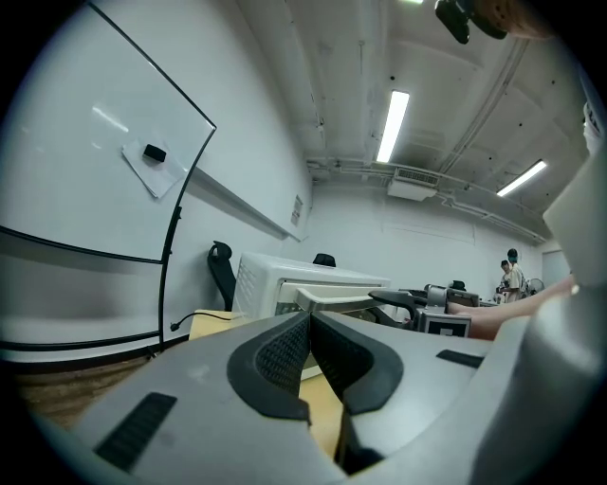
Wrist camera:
Where along the depth axis is the surface at <245, 131>, counting from the camera?
a. 0.7 m
b. 1.1 m
b.
How far away from the viewer does the surface at <304, 254> sit?
a. 5.8 m
b. 3.2 m
b.
How much extra distance from the camera does the surface at <408, 229> have compared with the surface at <192, 319>?
a. 0.4 m
b. 1.7 m
c. 3.7 m
d. 0.8 m
b.
At what distance from the camera does the surface at <266, 125> appear?
a. 3.1 m
b. 1.3 m
c. 0.9 m
d. 2.0 m
b.
Find the distance between the surface at <435, 266> and the camera.
a. 7.3 m
b. 4.2 m
c. 1.4 m
d. 2.4 m
d.
Where along the depth axis is the surface at <400, 212>, counting from the camera?
a. 1.6 m
b. 2.8 m
c. 5.1 m
d. 0.9 m
b.
